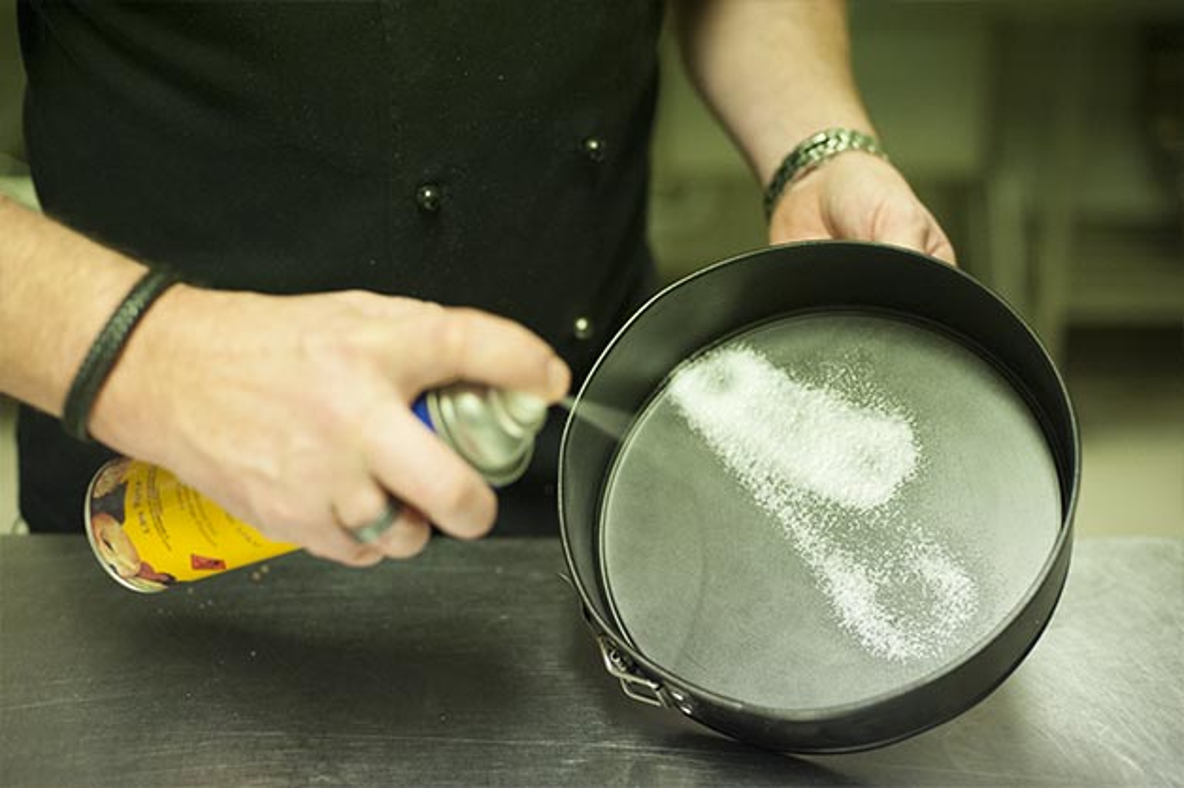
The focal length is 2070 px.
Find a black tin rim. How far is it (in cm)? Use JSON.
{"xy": [904, 694], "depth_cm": 84.4}
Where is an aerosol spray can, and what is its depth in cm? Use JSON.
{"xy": [217, 540], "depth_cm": 93.7}
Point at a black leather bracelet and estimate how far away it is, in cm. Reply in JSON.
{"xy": [110, 349], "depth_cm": 86.8}
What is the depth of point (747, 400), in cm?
99.2
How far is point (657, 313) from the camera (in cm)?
97.9
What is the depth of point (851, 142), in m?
1.136
